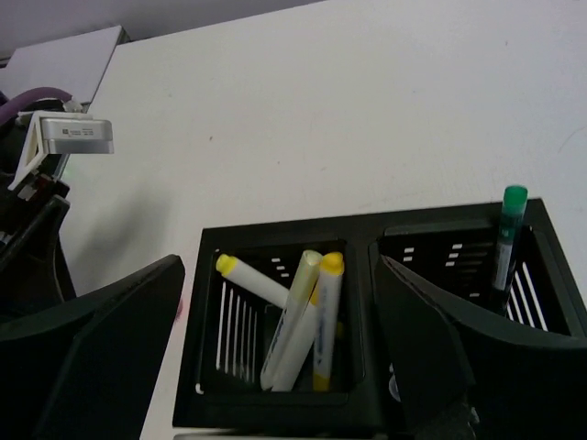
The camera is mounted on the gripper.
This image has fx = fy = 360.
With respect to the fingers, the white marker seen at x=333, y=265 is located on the right.
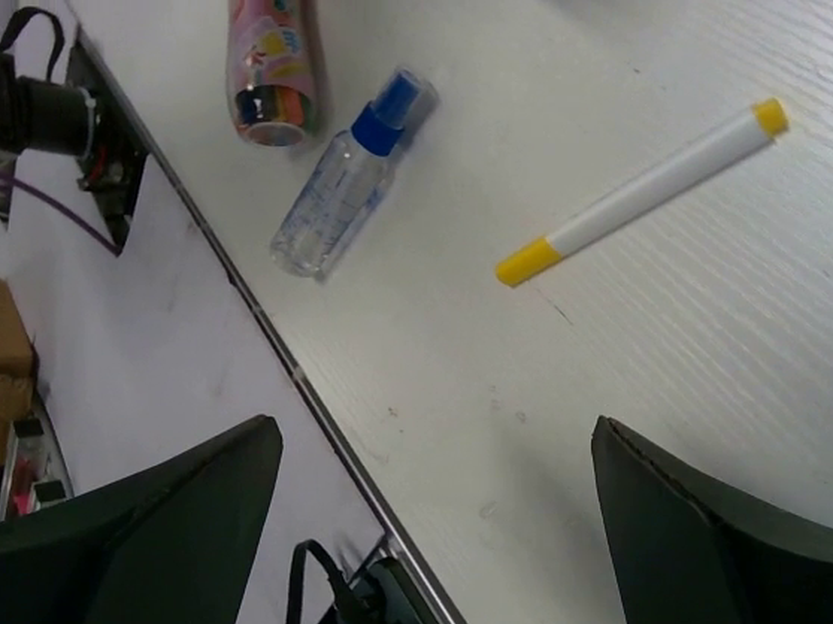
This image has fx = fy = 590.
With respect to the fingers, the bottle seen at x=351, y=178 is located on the left.
